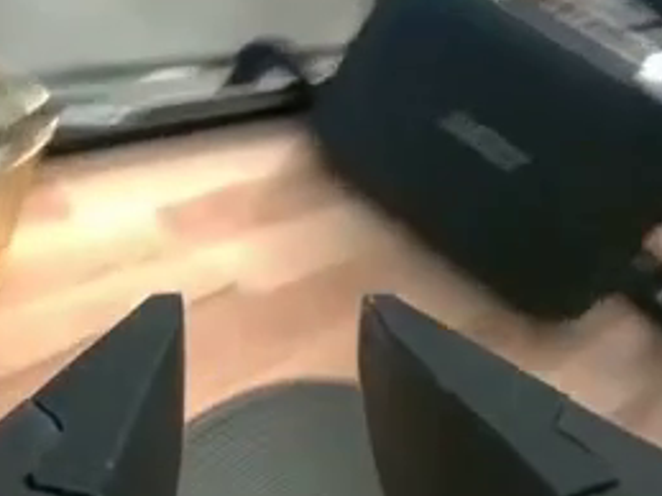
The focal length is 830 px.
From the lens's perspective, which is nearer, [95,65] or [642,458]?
[642,458]

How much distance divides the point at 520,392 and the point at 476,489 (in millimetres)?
10

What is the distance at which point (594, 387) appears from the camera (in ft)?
1.948

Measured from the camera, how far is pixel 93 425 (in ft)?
0.225

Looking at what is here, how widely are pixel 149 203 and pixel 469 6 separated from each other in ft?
0.779

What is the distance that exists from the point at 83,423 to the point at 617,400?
1.882 ft

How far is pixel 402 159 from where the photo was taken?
1.928ft

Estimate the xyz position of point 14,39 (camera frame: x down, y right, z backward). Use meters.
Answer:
(-0.537, -0.817, -2.015)

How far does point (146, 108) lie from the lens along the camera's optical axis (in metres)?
0.556

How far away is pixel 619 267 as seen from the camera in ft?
1.900

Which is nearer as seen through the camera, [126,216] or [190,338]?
[190,338]

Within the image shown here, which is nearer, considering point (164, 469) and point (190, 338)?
point (164, 469)

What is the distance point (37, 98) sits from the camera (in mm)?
354

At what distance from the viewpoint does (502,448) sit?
0.233 feet

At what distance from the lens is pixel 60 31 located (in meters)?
2.142

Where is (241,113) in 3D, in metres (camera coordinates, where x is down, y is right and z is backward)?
(-0.103, -0.069, -0.626)

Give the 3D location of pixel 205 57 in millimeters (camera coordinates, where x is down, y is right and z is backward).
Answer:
(-561, -370, -2390)

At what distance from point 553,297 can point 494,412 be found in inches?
20.90

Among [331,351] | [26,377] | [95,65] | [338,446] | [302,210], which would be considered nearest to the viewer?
[26,377]

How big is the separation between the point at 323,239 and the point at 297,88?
0.159 metres

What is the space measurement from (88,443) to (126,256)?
16.41 inches

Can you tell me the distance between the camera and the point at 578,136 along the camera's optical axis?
0.534 meters

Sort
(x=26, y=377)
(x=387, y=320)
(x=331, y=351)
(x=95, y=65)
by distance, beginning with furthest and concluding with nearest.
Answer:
1. (x=95, y=65)
2. (x=331, y=351)
3. (x=26, y=377)
4. (x=387, y=320)
